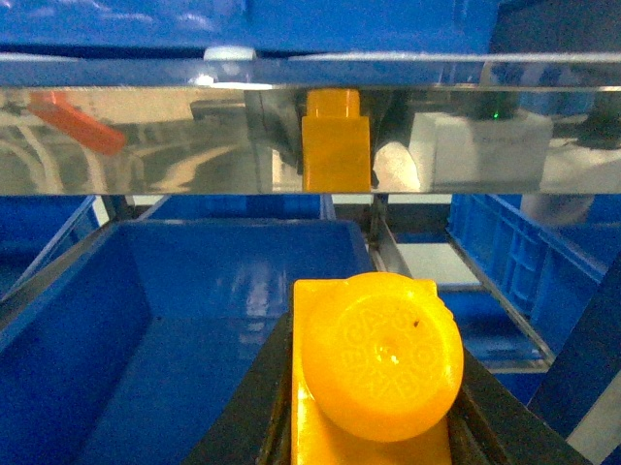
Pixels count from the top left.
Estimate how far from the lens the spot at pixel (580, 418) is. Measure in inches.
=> around 9.4in
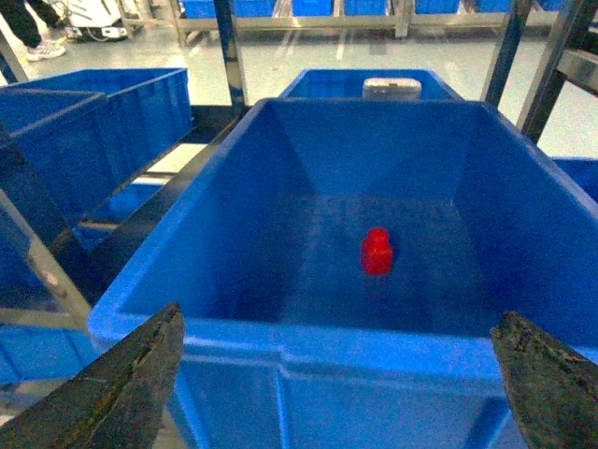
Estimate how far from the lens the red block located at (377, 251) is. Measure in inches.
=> around 18.6in
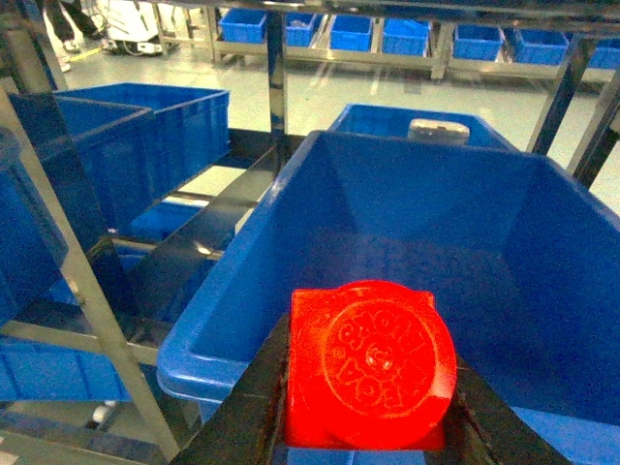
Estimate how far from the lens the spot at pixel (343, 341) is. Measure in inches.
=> around 2.9in
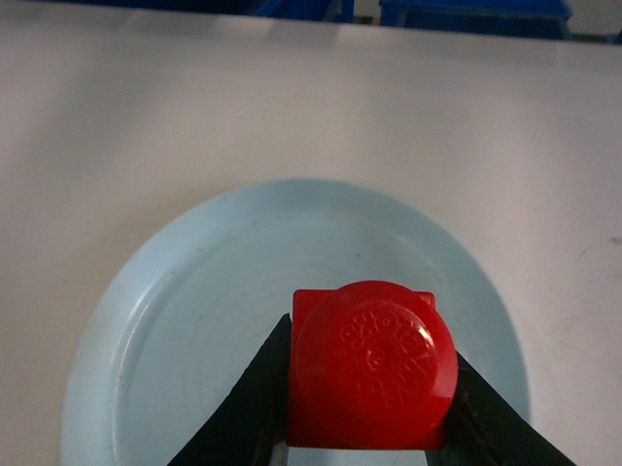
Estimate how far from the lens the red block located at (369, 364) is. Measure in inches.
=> around 2.7in
